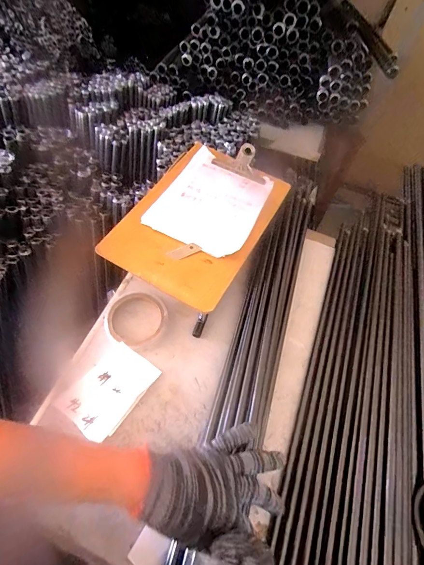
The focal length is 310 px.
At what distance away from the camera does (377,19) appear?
1165mm

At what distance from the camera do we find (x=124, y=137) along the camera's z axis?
2.376 ft

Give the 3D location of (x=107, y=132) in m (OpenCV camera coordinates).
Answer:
(-0.243, -0.351, 0.728)

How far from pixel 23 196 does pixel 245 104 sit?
0.585 m

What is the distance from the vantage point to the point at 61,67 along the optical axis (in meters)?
0.826

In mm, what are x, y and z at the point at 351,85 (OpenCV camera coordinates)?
(309, -435, 688)

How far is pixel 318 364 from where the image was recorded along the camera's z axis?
0.499 meters

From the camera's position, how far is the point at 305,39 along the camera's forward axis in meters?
0.647

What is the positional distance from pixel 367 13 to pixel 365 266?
114.6 centimetres

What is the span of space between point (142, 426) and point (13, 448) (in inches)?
6.95

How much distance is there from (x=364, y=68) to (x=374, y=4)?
74.0 centimetres

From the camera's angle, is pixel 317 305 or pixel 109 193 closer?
pixel 317 305

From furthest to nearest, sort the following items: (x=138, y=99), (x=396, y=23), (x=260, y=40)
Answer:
(x=396, y=23) > (x=138, y=99) > (x=260, y=40)

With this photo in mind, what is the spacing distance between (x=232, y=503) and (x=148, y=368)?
215 millimetres

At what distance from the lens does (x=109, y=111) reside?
73.7 cm

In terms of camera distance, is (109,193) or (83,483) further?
(109,193)

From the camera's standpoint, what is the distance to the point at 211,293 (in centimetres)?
42.3

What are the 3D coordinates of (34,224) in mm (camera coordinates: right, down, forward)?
(-393, -129, 687)

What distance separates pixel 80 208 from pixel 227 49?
0.493 metres

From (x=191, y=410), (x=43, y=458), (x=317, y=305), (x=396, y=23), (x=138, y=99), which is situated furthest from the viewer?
(x=396, y=23)

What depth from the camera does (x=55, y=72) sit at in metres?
0.835

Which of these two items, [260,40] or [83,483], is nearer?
[83,483]

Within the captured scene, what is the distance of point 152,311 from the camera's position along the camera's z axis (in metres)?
0.515
